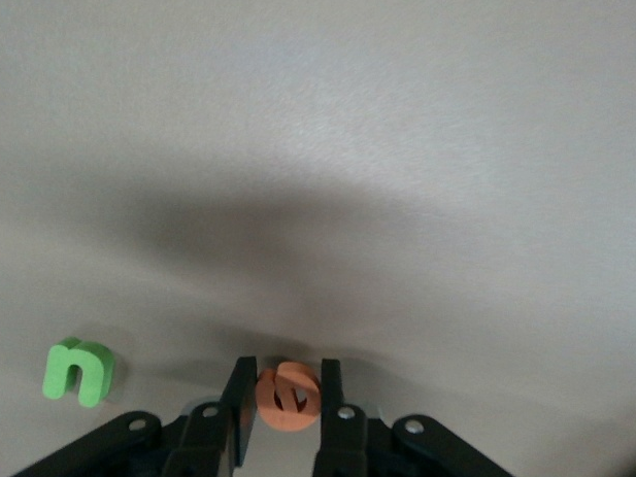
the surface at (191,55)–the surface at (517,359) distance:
17.9 centimetres
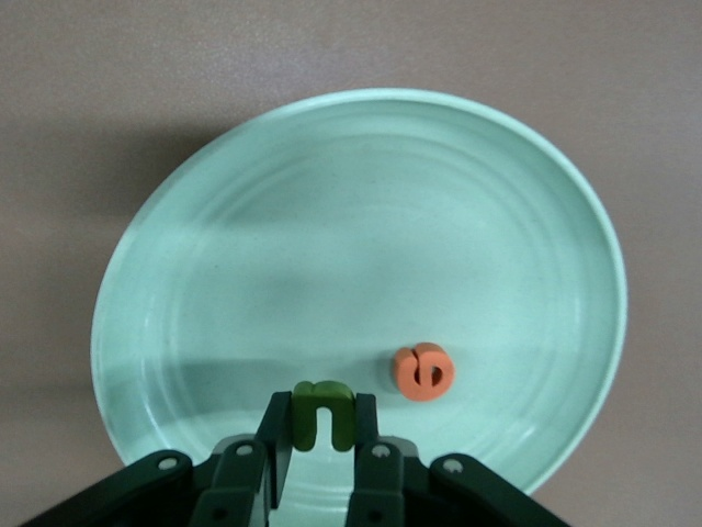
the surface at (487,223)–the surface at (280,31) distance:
10.2 centimetres
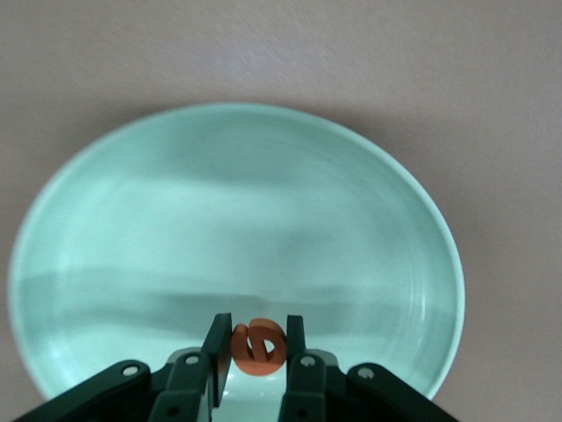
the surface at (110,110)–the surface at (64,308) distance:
9.5 centimetres
